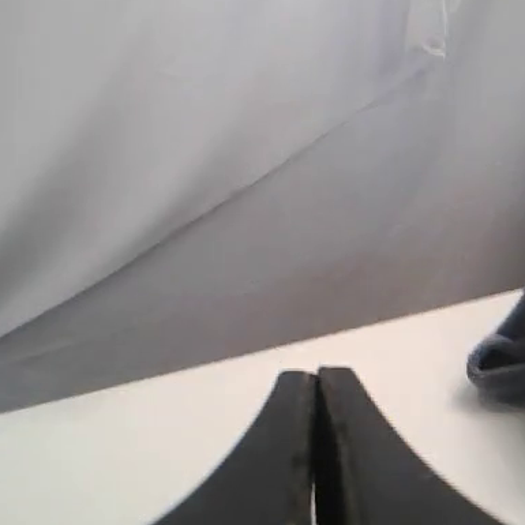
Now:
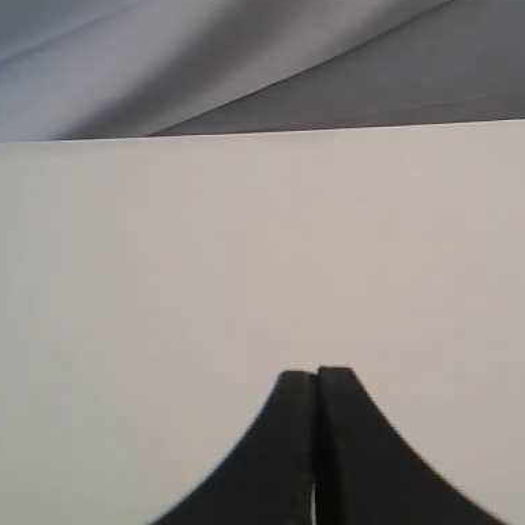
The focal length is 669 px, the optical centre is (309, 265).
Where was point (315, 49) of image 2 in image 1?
[88, 270]
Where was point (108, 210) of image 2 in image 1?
out of view
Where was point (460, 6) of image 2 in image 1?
[219, 215]
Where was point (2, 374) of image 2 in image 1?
out of view
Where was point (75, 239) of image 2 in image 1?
out of view
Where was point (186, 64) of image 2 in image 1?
out of view
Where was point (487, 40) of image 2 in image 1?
[249, 239]
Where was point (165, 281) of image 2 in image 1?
out of view
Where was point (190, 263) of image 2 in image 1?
out of view
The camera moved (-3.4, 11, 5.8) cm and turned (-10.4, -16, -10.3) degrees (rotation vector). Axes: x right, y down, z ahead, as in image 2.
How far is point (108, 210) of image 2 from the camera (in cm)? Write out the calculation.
Same point in image 1: out of view, so can't triangulate
Estimated depth ≈ 57.6 cm
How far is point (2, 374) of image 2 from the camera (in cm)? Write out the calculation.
Same point in image 1: out of view, so can't triangulate
Estimated depth ≈ 41.1 cm
